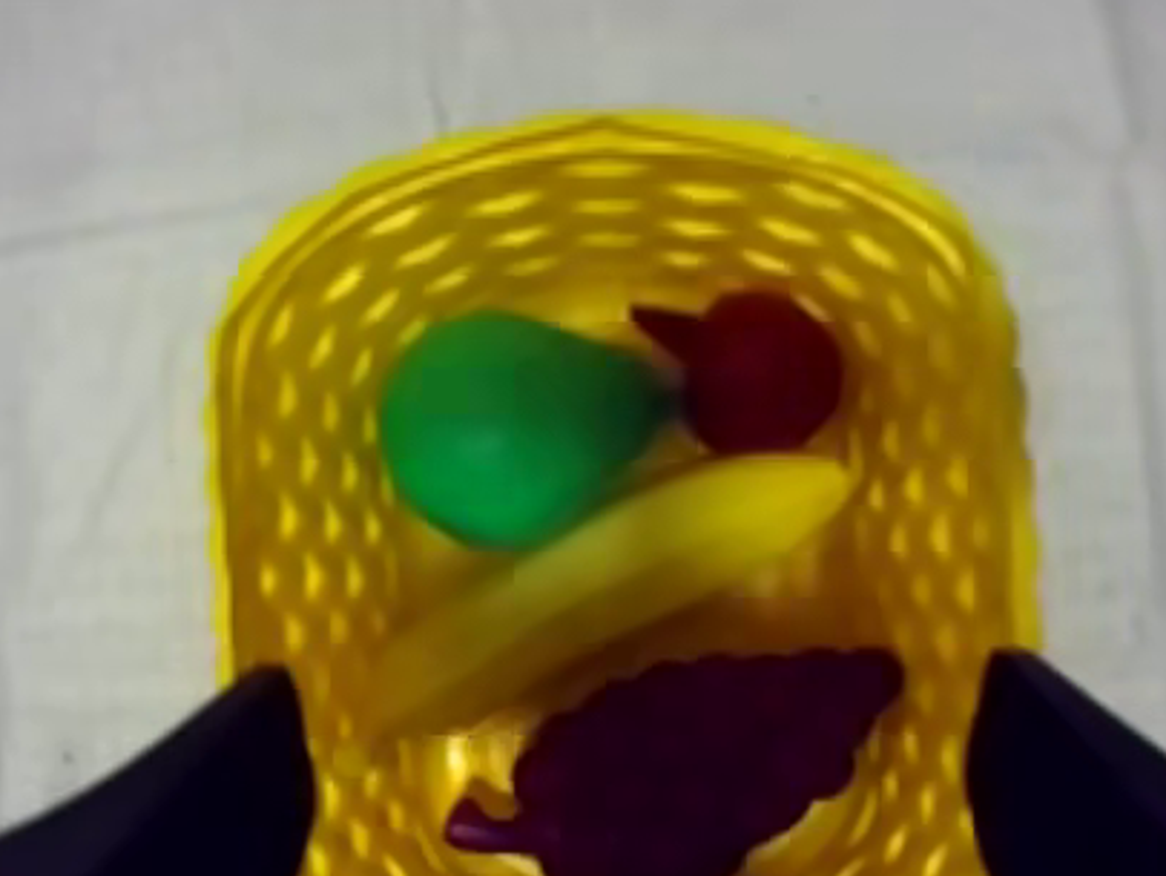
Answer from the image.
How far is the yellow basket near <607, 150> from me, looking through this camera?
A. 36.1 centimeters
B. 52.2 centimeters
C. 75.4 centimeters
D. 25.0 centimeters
D
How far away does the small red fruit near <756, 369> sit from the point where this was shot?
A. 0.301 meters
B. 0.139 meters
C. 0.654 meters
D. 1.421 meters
A
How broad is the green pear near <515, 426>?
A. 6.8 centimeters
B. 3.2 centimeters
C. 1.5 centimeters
A
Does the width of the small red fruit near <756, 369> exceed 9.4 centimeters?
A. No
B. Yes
A
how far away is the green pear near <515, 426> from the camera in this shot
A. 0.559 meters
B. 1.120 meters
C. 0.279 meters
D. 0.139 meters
C
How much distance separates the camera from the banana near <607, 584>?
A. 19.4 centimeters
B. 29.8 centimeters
B
